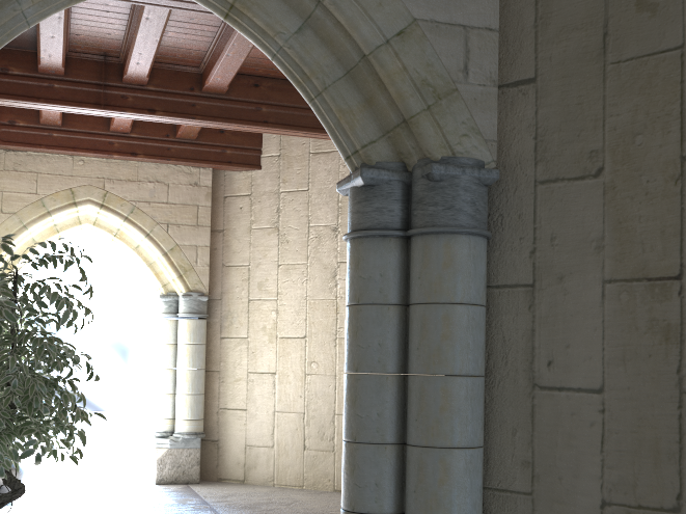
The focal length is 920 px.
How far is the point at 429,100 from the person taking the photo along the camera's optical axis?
3039 millimetres

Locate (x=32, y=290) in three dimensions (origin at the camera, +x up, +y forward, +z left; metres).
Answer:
(-0.14, 3.87, 1.30)

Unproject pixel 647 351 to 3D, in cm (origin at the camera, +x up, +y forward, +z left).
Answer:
(-28, 271, -90)

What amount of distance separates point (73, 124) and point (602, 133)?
20.6 feet

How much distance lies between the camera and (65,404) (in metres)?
3.94

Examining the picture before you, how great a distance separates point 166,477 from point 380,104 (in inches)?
236

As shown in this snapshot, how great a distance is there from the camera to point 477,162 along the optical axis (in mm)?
3045

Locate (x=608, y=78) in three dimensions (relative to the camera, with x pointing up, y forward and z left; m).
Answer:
(0.55, 2.91, -0.83)

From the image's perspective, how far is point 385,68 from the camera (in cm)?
300

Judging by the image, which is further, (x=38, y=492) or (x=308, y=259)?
(x=308, y=259)

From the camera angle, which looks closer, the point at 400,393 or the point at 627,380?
the point at 627,380

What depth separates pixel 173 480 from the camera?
8.26 m

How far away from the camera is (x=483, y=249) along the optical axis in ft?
9.96

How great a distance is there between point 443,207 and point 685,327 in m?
0.84

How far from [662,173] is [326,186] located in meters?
5.76

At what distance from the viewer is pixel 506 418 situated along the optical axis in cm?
302

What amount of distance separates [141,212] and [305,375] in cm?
211

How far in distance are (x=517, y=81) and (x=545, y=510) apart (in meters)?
1.42

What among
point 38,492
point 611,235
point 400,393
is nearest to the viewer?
point 611,235

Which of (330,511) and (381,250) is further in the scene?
(330,511)

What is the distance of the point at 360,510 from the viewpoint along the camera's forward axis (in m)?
2.99

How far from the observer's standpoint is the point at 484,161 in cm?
307

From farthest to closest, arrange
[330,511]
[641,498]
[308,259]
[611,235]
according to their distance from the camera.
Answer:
[308,259]
[330,511]
[611,235]
[641,498]
